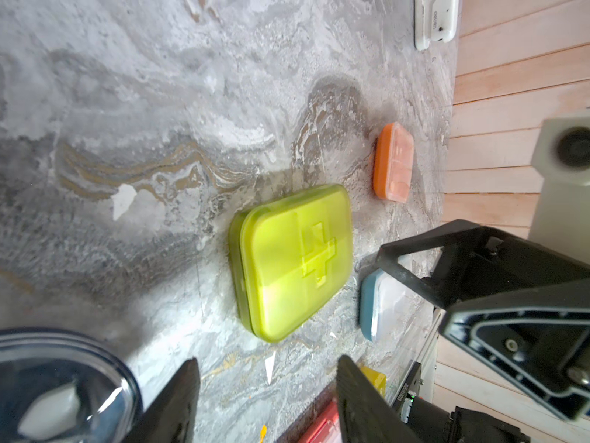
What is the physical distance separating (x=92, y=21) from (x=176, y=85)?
30 mm

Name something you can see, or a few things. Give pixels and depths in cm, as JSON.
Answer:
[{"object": "lime-green pillbox", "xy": [292, 260], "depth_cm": 13.3}, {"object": "orange pillbox", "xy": [392, 160], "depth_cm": 24.8}]

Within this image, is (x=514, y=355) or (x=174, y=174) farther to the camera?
(x=514, y=355)

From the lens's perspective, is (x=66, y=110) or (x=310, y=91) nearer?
(x=66, y=110)

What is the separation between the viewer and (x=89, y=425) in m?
0.069

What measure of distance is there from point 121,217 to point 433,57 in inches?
18.34

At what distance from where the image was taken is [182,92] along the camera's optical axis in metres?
0.100

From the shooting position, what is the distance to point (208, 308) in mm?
119

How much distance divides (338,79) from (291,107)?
6.3cm

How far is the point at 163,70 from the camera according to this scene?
0.093 metres

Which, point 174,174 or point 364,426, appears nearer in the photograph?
point 364,426

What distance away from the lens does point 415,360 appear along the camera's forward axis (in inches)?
20.47

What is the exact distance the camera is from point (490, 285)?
191 mm

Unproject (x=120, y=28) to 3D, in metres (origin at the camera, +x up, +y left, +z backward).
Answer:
(0.063, 0.061, -0.081)

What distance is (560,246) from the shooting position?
0.176 metres

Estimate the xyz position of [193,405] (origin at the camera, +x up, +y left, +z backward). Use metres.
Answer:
(-0.059, 0.035, -0.080)

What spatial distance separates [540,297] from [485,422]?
0.378 metres

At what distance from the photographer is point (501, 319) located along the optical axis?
0.131 metres
